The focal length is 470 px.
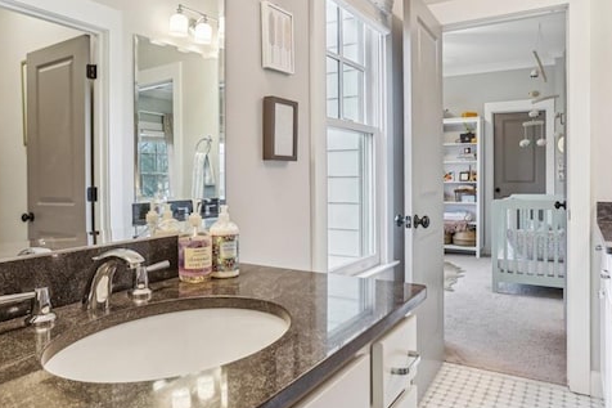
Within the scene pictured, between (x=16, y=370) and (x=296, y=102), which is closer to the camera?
(x=16, y=370)

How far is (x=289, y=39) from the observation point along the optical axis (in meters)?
1.56

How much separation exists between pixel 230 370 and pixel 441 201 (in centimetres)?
235

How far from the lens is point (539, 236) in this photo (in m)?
4.28

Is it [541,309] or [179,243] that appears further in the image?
[541,309]

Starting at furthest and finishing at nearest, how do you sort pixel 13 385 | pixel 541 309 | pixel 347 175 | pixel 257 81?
pixel 541 309 > pixel 347 175 > pixel 257 81 > pixel 13 385

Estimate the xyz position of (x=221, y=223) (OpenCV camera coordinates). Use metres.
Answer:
(-0.21, 0.05, 1.20)

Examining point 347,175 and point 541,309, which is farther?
point 541,309

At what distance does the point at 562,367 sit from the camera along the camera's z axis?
271 cm

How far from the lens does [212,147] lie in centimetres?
134

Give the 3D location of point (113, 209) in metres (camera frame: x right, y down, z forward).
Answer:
(-0.44, 0.01, 1.09)

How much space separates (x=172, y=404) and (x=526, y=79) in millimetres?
6562

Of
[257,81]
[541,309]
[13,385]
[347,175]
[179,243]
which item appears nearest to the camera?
[13,385]

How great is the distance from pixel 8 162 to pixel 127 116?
0.32m

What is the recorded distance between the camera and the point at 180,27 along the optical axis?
4.15 ft

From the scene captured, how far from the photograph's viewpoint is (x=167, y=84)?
4.09 ft

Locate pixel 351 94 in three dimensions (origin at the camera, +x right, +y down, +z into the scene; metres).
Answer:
(0.22, -0.53, 2.24)

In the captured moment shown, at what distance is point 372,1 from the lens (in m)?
2.11

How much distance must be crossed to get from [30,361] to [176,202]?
66 centimetres

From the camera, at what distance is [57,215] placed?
959 millimetres

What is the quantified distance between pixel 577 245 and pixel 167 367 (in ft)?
7.20

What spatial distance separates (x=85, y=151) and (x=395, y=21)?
185 cm

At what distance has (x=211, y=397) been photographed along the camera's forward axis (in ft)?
1.81
